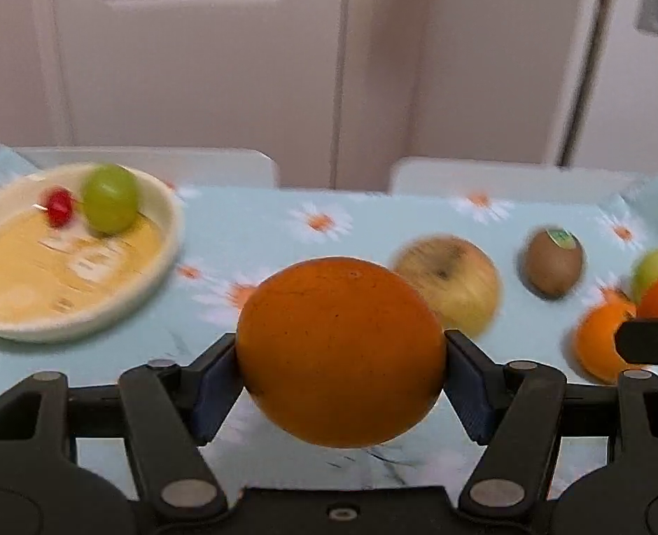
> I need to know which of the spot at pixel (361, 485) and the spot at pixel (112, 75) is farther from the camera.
spot at pixel (112, 75)
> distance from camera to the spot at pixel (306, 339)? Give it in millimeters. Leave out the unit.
123
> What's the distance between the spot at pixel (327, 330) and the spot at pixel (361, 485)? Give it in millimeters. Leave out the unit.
167
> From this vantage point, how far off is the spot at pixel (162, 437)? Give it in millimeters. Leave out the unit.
78
